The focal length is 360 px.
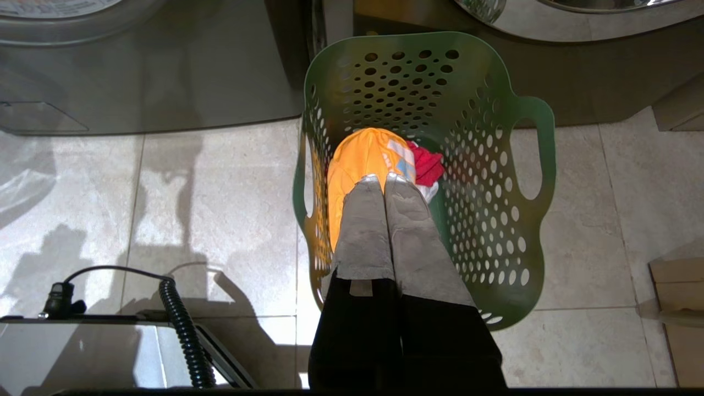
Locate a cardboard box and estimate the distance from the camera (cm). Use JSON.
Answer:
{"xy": [680, 291], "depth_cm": 64.5}

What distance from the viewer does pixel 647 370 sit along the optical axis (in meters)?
0.658

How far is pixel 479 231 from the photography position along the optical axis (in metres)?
0.563

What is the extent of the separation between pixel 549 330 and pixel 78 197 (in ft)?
3.238

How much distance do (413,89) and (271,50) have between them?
0.778ft

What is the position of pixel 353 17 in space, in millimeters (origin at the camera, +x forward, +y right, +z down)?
(475, 5, -243)

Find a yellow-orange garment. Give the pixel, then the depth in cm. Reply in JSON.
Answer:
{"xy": [363, 153], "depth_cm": 60.1}

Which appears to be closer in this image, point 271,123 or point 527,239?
point 527,239

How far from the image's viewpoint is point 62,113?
26.20 inches

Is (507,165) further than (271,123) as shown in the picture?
No

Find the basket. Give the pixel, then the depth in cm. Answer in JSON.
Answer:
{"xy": [483, 182], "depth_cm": 53.8}

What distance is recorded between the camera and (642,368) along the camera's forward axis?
659mm

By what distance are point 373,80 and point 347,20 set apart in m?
0.100

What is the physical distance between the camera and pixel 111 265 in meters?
0.697

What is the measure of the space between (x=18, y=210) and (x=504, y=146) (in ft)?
3.037

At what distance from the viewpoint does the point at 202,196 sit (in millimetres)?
739

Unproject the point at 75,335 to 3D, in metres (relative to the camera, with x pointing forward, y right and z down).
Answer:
(0.433, -0.338, 0.169)

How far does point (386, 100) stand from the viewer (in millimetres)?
602

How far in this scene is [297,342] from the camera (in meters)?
0.663

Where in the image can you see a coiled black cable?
(182, 325)
